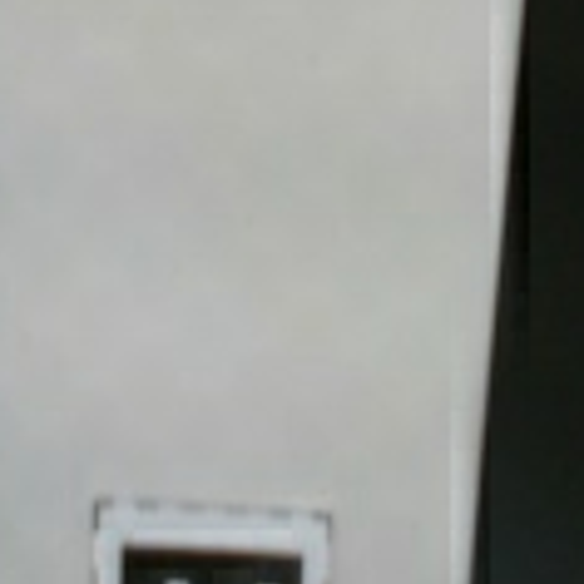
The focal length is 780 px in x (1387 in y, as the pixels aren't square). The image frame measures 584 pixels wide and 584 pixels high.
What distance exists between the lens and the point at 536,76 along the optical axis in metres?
0.263

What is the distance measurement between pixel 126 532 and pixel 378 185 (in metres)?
0.033

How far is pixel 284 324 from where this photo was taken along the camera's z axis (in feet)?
0.265

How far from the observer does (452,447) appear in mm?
85

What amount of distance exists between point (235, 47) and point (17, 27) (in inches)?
0.81

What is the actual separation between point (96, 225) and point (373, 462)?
1.27 inches

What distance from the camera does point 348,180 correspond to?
79 mm

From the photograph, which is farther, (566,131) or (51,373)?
(566,131)

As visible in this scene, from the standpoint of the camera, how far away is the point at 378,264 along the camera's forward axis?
3.18 inches

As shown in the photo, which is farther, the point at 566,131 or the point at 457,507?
the point at 566,131

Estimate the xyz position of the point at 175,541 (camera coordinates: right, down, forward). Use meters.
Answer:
(-0.012, 0.015, 0.084)

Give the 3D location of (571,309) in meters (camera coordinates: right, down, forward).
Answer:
(0.098, 0.003, 0.279)

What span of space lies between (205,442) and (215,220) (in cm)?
1.4

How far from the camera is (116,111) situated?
7.5 cm

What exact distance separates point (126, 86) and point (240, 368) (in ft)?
0.066

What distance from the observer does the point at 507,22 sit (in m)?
0.077

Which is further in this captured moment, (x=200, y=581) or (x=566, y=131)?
(x=566, y=131)

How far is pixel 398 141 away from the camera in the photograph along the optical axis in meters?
0.078

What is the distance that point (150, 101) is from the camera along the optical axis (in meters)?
0.075

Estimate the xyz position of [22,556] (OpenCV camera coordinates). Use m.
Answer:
(-0.028, 0.016, 0.082)
